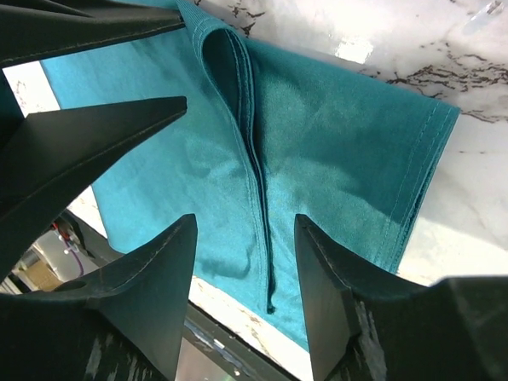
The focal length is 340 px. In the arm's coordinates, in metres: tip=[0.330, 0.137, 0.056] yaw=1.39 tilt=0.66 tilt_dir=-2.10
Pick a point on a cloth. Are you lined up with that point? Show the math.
Cloth: at (285, 134)
Where the gripper would land, going straight down: (291, 178)
Error right in the image: about -0.004 m
Error up in the image: about 0.025 m
Image right, in the arm's axes = (cos(yaw), sin(yaw)) = (cos(1.39), sin(1.39)) = (0.180, 0.984)
Image up, in the arm's axes = (-sin(yaw), cos(yaw)) = (-0.984, 0.180)
Move = error right * image right + error up * image up = -0.004 * (0.180, 0.984) + 0.025 * (-0.984, 0.180) = (-0.025, 0.001) m
Goal = tip + move = (0.330, 0.137) + (-0.025, 0.001) = (0.305, 0.138) m
Distance to move = sqrt((-0.025)^2 + 0.001^2) = 0.025 m
Lined up (within 0.02 m)? 0.025 >= 0.02, so no
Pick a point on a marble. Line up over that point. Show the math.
Marble: at (440, 35)
Where the gripper would land, going straight down: (291, 178)
Error right in the image: about 0.050 m
Error up in the image: about 0.078 m
Image right, in the arm's axes = (cos(yaw), sin(yaw)) = (cos(1.39), sin(1.39)) = (0.180, 0.984)
Image up, in the arm's axes = (-sin(yaw), cos(yaw)) = (-0.984, 0.180)
Move = error right * image right + error up * image up = 0.050 * (0.180, 0.984) + 0.078 * (-0.984, 0.180) = (-0.068, 0.063) m
Goal = tip + move = (0.330, 0.137) + (-0.068, 0.063) = (0.262, 0.200) m
Distance to move = sqrt((-0.068)^2 + 0.063^2) = 0.093 m
Lined up before moving (within 0.02 m)? 0.093 >= 0.02, so no
